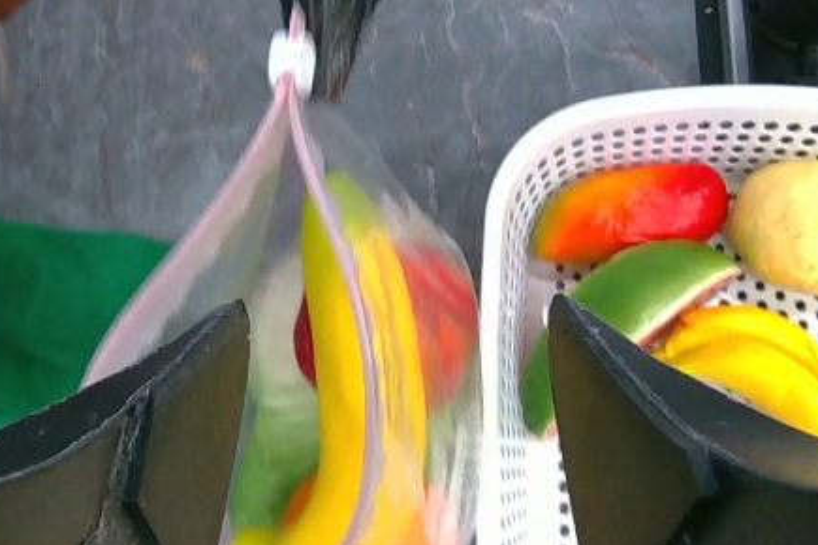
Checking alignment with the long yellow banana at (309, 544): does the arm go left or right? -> left
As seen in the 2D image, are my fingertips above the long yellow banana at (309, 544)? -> yes
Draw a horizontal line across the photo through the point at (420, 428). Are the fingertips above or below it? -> above
